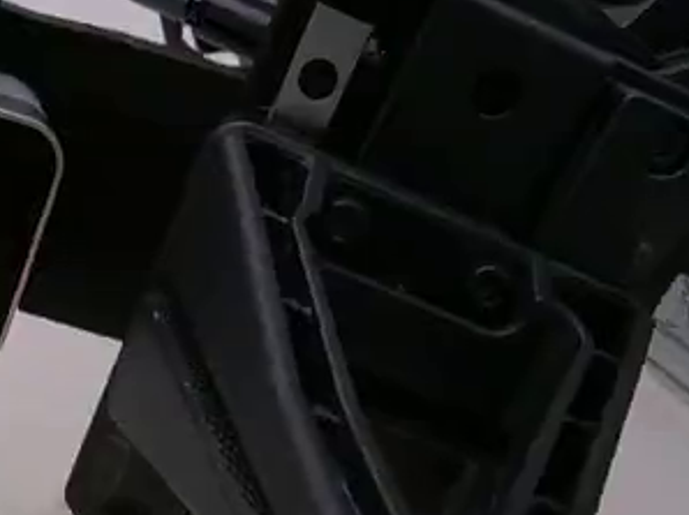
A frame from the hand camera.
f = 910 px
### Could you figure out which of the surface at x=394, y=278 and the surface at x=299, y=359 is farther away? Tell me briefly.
The surface at x=394, y=278 is the farther one.

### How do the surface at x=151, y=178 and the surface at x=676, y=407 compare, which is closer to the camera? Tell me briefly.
That's the surface at x=151, y=178.

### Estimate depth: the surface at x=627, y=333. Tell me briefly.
Looks like 125 millimetres.

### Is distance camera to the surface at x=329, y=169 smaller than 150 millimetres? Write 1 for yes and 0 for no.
1

